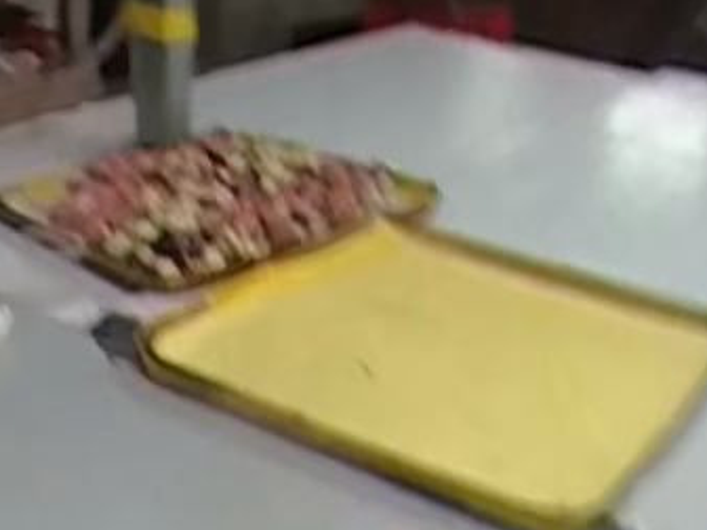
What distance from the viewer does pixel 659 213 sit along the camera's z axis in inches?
45.95

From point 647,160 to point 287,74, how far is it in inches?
15.05

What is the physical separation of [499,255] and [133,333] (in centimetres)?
23.3

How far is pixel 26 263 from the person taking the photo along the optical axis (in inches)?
27.33

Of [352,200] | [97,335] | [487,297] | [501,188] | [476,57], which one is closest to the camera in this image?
[97,335]

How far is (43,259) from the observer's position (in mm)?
690

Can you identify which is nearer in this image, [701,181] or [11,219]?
[11,219]

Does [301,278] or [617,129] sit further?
[617,129]

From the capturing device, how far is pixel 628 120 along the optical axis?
123.8 centimetres

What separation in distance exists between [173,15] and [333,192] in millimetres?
171

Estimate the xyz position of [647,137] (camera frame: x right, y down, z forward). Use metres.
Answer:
(0.292, -0.127, 1.213)

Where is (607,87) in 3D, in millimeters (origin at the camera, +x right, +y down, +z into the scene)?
(270, -189, 1295)

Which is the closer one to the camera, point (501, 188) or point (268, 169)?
point (268, 169)

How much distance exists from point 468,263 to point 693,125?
594 millimetres

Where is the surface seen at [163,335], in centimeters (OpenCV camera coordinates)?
(-9.5, 3.5, 59.4)

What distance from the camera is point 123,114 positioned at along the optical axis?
40.47 inches

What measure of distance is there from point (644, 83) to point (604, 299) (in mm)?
640

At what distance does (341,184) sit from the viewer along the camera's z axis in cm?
81.8

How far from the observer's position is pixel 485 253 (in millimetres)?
716

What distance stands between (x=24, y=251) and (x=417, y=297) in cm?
23.7

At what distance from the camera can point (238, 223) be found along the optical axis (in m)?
0.702

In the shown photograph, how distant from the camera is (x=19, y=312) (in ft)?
2.078

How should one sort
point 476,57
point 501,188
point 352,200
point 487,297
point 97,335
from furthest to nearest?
point 476,57 > point 501,188 > point 352,200 > point 487,297 > point 97,335
